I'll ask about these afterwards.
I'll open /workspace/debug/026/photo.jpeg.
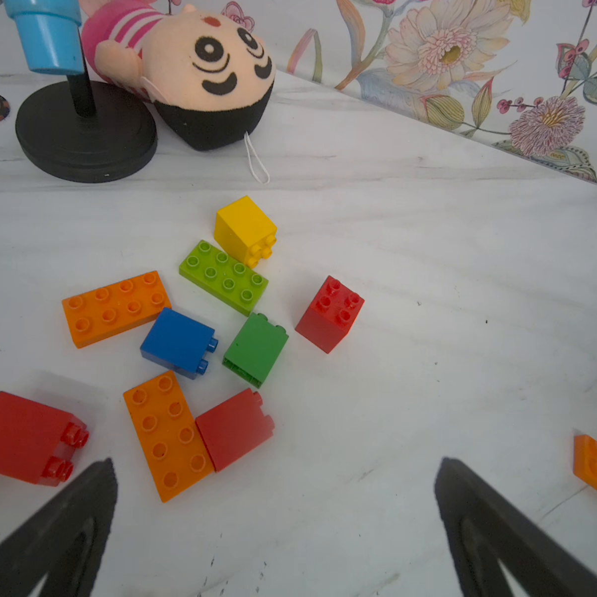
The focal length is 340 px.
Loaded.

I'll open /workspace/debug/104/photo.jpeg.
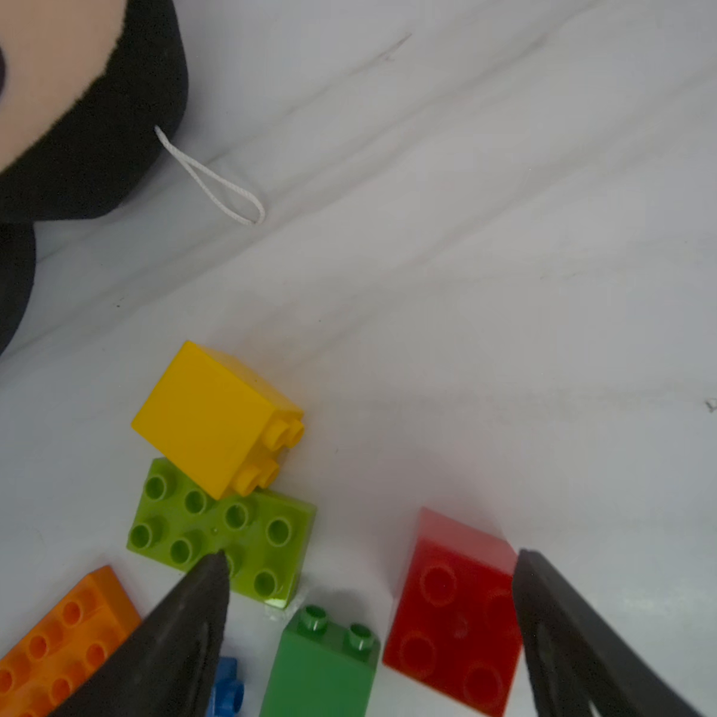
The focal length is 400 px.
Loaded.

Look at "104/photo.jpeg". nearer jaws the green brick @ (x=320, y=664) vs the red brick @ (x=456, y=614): The red brick
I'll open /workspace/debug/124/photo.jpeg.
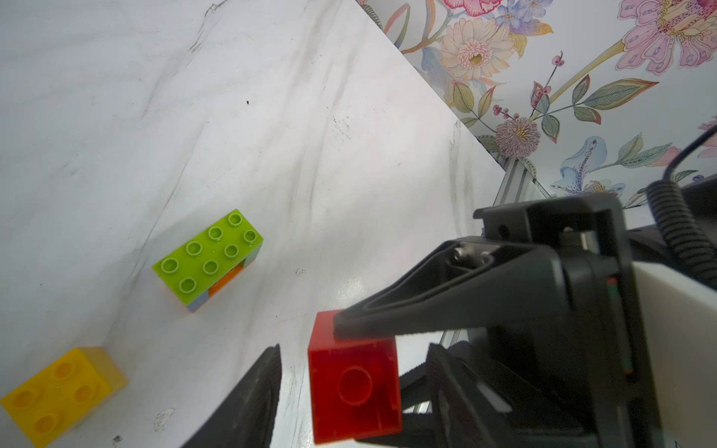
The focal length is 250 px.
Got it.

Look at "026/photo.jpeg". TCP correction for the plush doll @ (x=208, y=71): Left: 5.3 cm, then up: 11.2 cm
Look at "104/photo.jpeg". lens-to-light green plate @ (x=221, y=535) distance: 14.1 cm
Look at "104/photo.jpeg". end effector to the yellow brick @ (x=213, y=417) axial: 4.1 cm
